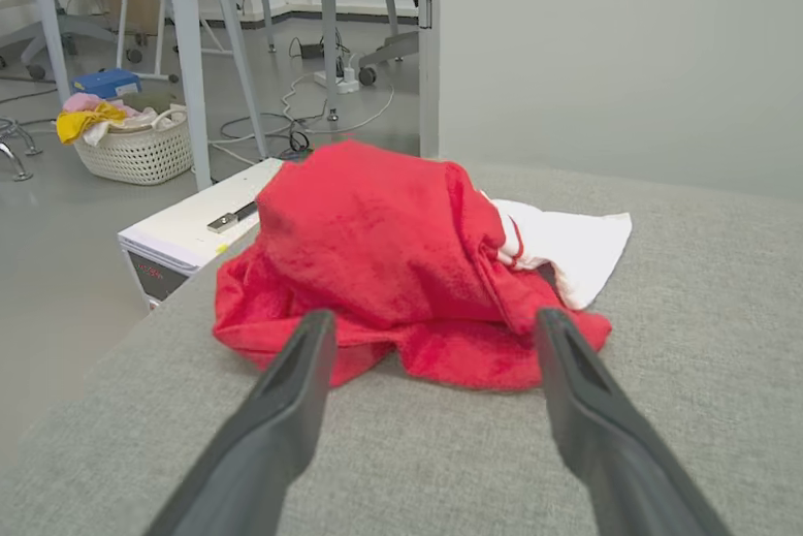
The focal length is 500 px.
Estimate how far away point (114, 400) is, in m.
0.27
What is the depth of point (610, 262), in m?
0.31
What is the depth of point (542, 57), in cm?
62.7
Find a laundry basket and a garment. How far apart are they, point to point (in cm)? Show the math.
Laundry basket: pixel (141, 145), depth: about 118.6 cm
Garment: pixel (383, 247), depth: about 23.5 cm
Offset across the image: about 71.2 cm
Depth offset = 118.6 - 23.5 = 95.1 cm
Distance = sqrt(offset across the image^2 + depth offset^2) = sqrt(71.2^2 + 95.1^2) = 118.8 cm
